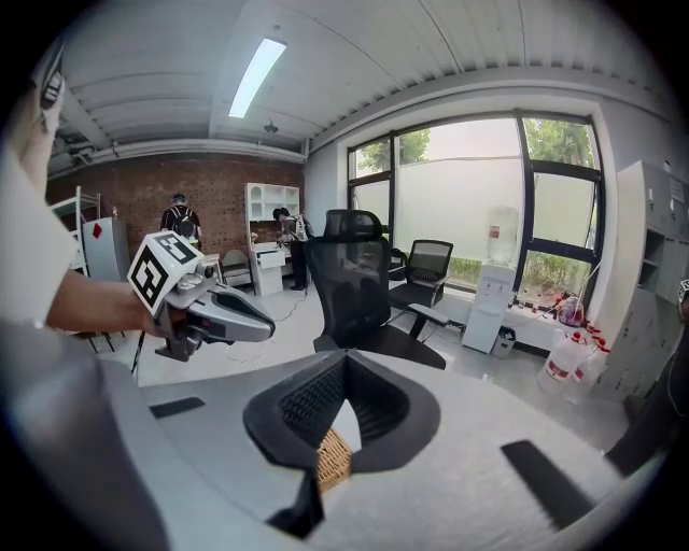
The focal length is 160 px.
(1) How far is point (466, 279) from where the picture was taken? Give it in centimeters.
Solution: 182.2 centimeters
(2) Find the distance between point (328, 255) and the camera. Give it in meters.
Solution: 0.820 meters
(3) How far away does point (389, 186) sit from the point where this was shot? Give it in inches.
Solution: 90.4 inches
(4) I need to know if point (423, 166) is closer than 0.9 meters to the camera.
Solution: No
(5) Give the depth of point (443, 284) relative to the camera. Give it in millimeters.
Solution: 1637 millimeters
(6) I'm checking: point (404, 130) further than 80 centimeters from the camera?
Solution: Yes
